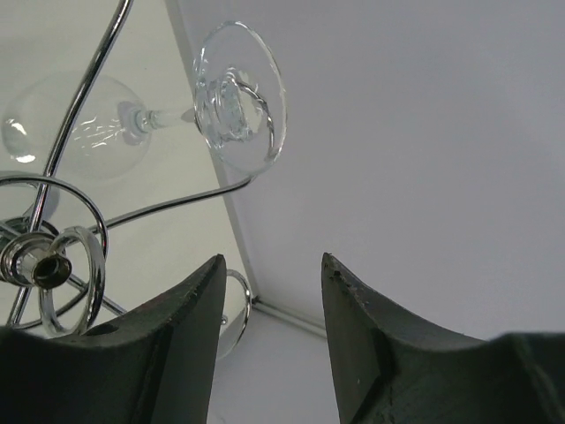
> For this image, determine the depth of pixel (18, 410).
around 36 millimetres
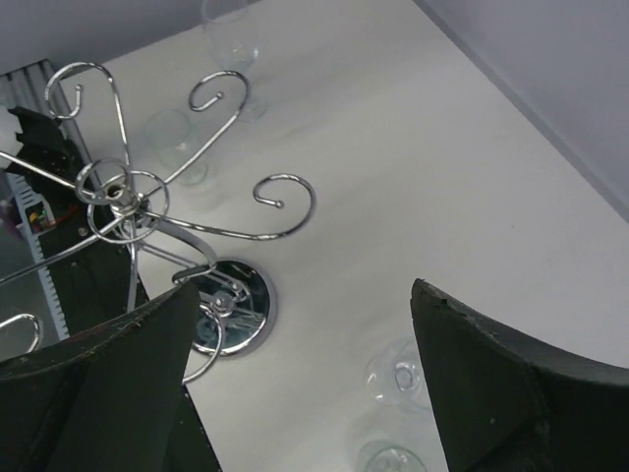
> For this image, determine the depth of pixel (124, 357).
around 90 millimetres
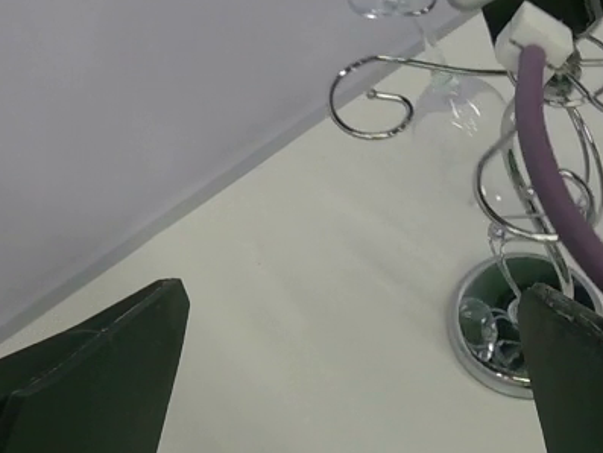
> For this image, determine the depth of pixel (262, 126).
around 772 millimetres
